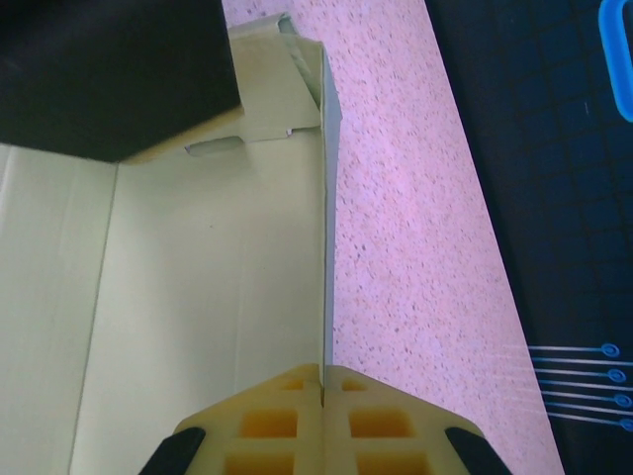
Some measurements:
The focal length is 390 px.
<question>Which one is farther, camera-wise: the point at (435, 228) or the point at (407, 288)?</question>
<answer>the point at (435, 228)</answer>
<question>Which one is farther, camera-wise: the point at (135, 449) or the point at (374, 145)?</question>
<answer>the point at (374, 145)</answer>
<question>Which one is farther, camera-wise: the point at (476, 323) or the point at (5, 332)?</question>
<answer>the point at (476, 323)</answer>
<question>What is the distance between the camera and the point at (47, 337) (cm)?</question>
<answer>12.9 cm</answer>
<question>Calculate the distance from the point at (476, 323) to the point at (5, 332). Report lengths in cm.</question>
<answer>39.6 cm</answer>
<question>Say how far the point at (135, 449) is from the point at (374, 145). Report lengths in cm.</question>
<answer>26.1 cm</answer>
